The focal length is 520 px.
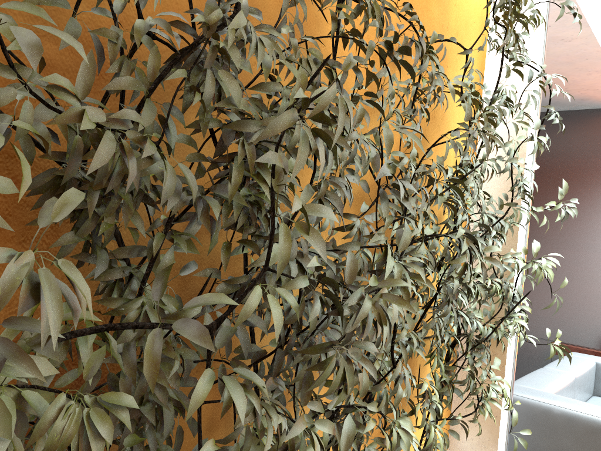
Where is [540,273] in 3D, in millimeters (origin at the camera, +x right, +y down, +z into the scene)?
(1128, 227, 2443)

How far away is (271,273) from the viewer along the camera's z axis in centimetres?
111

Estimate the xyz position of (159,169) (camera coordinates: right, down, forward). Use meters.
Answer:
(-0.24, -0.10, 0.89)

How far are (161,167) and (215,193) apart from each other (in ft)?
0.45

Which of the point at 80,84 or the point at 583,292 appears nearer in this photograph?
the point at 80,84

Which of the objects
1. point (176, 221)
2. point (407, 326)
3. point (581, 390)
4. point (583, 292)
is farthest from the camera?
point (583, 292)

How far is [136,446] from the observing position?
1020 millimetres

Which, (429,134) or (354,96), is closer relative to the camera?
(354,96)

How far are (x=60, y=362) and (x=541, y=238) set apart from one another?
5.51 meters

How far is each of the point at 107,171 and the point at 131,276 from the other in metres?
0.29

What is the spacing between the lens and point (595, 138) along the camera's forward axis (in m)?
5.24

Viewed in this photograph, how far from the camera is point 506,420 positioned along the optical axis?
263 centimetres

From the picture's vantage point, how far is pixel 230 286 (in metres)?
1.06

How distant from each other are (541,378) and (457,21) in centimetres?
230

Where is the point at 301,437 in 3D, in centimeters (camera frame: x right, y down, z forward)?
(0, 39, 96)

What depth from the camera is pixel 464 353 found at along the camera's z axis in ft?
7.00

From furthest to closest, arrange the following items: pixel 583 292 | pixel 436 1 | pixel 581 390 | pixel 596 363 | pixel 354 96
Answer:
pixel 583 292, pixel 596 363, pixel 581 390, pixel 436 1, pixel 354 96

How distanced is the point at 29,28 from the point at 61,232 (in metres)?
0.39

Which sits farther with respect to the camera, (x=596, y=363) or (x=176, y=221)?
(x=596, y=363)

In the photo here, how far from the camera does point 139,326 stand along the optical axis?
718mm

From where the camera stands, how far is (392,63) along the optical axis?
6.61 feet

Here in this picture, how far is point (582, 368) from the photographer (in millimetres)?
3873

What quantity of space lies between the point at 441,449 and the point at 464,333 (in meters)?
0.58
